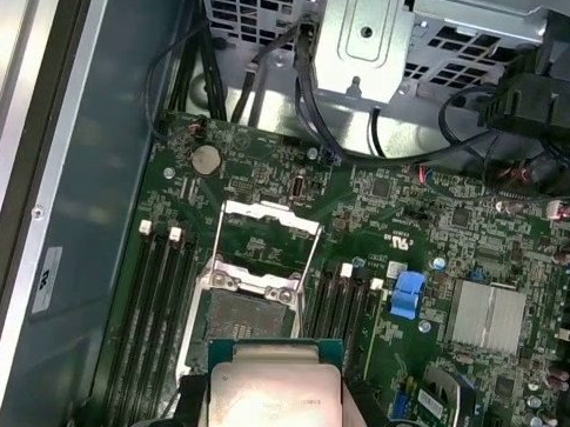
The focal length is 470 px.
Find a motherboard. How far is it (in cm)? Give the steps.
Location: (262, 237)
Edge pixels: (123, 268), (555, 363)
Size in pixels = √((555 − 123)² + (363 − 268)²) = 442 px
Real size ≈ 30.2 cm
Distance from the camera = focal length × real size / size in pixels = 470 × 30.2 / 442 = 32.1 cm
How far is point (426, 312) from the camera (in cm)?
31.7
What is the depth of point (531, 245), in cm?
32.0
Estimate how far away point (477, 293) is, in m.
0.31
